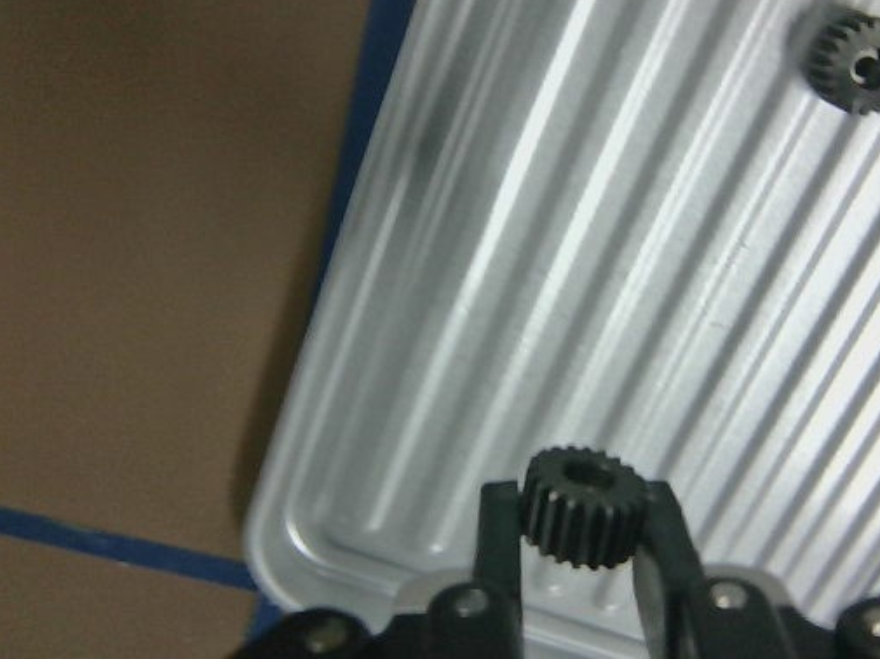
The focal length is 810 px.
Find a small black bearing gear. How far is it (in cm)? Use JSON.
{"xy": [584, 501], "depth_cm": 13.8}
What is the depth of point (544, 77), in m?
0.192
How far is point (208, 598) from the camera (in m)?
0.246
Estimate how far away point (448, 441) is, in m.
0.226
